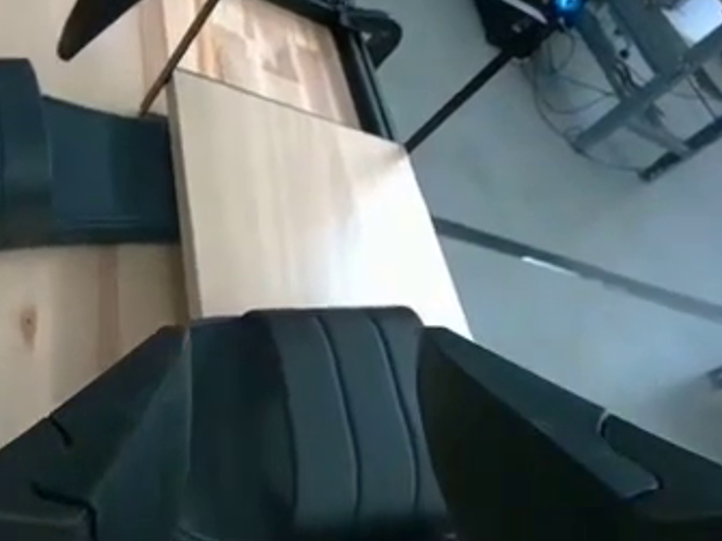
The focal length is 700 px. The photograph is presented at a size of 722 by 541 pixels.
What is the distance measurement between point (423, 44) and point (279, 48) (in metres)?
2.495

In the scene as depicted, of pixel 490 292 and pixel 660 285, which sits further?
pixel 660 285

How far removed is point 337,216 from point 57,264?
174 mm

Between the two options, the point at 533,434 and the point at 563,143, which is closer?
the point at 533,434

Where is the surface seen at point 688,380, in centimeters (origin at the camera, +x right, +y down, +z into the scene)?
(117.6, 39.5, 277.3)

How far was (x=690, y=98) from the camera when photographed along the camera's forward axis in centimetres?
385.4

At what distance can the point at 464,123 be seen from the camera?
277.8 cm

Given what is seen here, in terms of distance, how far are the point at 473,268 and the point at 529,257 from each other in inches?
13.19

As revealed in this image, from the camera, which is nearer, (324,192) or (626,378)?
(324,192)

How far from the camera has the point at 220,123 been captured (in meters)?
0.418

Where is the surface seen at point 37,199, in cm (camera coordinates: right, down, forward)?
(-14.8, -3.2, 30.3)

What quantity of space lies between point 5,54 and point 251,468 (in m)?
0.300

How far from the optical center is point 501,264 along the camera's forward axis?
2.395 metres

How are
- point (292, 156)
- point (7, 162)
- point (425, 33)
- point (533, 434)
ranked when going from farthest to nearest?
point (425, 33)
point (292, 156)
point (7, 162)
point (533, 434)

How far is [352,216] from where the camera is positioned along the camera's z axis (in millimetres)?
453

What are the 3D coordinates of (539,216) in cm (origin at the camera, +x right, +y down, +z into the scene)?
(65.8, -20.6, 274.9)

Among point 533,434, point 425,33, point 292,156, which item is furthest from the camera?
point 425,33

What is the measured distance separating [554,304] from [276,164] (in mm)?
2166

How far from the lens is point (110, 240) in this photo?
1.198 ft

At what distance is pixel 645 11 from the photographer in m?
3.192

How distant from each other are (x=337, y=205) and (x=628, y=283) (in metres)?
2.661

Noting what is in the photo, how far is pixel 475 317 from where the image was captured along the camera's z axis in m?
2.154

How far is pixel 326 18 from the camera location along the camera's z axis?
661 millimetres
